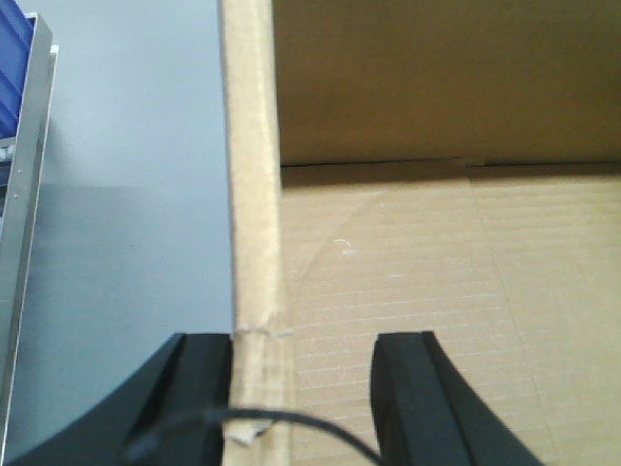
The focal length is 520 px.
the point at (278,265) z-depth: 113 mm
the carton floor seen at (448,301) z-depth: 317 mm
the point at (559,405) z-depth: 299 mm
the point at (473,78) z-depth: 265 mm
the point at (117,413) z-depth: 78 mm
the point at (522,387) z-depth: 300 mm
